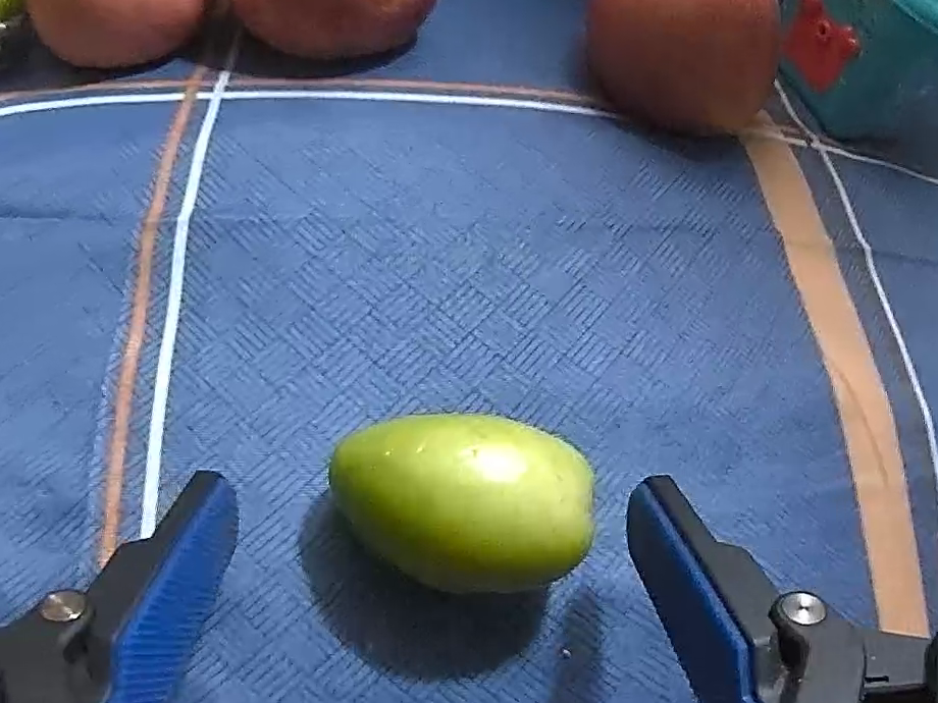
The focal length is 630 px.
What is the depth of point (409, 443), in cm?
11.3
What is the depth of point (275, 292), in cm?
15.7
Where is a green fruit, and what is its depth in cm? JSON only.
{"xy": [465, 503], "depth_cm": 10.7}
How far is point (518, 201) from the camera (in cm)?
18.0
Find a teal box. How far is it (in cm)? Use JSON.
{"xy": [881, 44], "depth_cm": 18.7}
